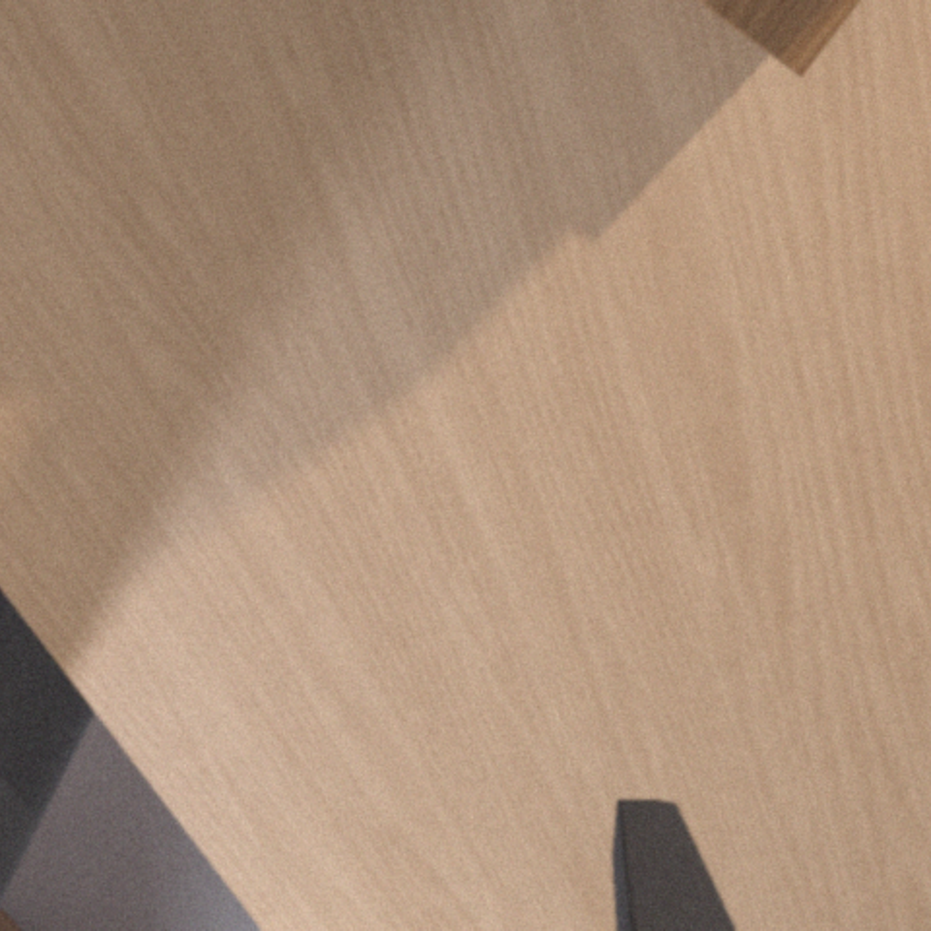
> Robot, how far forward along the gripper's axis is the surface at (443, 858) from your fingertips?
Around 20.9 cm forward.
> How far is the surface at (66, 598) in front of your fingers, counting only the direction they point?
Something like 20.3 cm.
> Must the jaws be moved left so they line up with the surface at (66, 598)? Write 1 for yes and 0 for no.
1
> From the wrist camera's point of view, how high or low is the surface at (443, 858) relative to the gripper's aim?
Jog 25.5 cm down.
